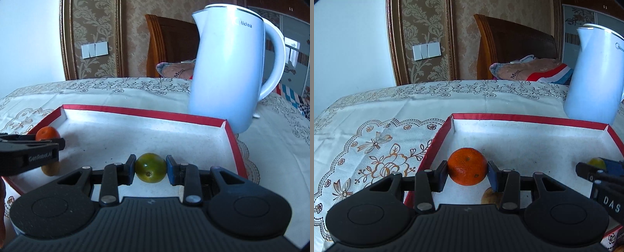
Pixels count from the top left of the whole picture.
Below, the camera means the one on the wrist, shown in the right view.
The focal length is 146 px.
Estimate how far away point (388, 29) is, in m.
0.53
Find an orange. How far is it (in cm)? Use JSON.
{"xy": [467, 166], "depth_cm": 13.4}
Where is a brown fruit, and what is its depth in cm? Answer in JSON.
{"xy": [491, 196], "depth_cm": 12.6}
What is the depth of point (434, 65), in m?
0.83
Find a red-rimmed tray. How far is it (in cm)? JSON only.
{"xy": [526, 117], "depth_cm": 22.0}
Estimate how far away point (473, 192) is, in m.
0.16
